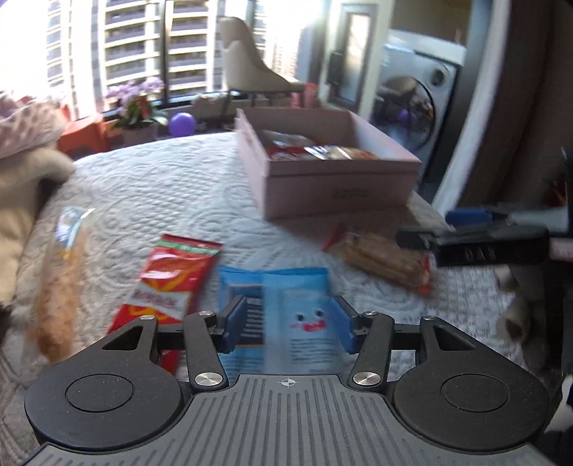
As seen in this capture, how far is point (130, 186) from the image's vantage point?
310 millimetres

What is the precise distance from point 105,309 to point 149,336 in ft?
0.485

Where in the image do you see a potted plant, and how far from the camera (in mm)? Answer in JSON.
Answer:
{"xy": [140, 115], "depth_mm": 1465}

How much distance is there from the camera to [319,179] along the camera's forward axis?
0.268m

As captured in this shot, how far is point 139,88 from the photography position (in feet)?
4.557

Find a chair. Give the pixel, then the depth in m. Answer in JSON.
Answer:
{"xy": [251, 72], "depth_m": 1.411}

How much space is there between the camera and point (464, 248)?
5.72 inches

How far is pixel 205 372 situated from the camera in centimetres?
6.3

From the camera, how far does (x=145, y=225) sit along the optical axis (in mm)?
259

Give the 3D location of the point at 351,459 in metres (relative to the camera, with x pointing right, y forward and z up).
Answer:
(0.012, 0.036, -0.042)

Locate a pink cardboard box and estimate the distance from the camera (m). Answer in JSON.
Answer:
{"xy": [337, 186], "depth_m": 0.281}

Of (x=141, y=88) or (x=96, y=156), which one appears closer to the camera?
(x=96, y=156)

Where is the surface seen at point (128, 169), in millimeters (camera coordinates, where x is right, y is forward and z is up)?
(-237, 344, 102)

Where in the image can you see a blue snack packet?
[283,287]

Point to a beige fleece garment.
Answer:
(25, 186)

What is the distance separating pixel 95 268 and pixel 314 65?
8.401ft

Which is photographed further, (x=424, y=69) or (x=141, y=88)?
(x=141, y=88)

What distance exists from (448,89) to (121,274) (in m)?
1.663

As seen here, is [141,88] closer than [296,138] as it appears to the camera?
No

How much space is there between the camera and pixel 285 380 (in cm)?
6.1

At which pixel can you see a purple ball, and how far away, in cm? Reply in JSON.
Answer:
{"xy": [183, 124], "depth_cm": 168.4}

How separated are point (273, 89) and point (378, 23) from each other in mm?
978

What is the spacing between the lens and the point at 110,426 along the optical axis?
3.7cm
